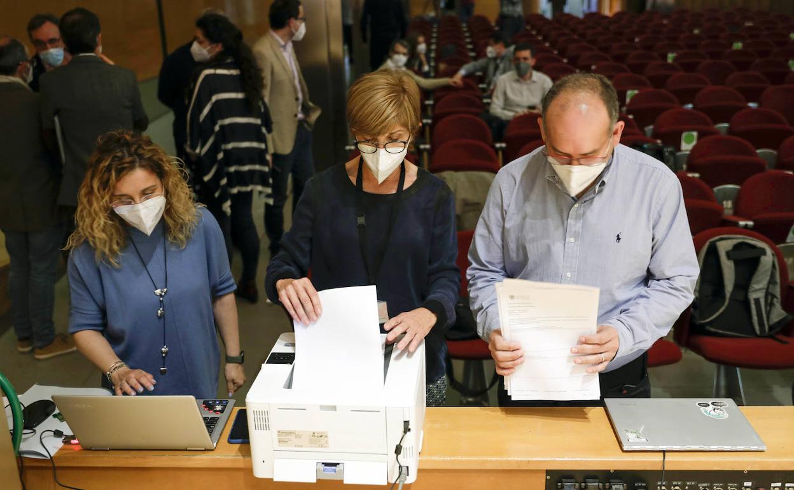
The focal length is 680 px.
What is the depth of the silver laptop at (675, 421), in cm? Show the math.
Opposite edges: (611, 424), (752, 425)
Real size across the line of sight ≈ 33.9 cm
Size in the image = √((752 - 611)² + (425 - 424)²) = 141 px
Depth = focal length × real size / size in the image = 680 × 33.9 / 141 = 163.5 cm
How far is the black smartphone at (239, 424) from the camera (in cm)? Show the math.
Opposite edges: (240, 408), (240, 444)
Real size across the line of sight ≈ 8.7 cm
Size in the image = 444 - 408 = 36 px
Depth = focal length × real size / size in the image = 680 × 8.7 / 36 = 164.3 cm
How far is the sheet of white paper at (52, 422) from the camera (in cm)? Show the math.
Opposite edges: (89, 387), (24, 456)
Real size across the line of sight ≈ 23.9 cm
Size in the image = √((89 - 24)² + (456 - 387)²) = 95 px
Depth = focal length × real size / size in the image = 680 × 23.9 / 95 = 171.1 cm
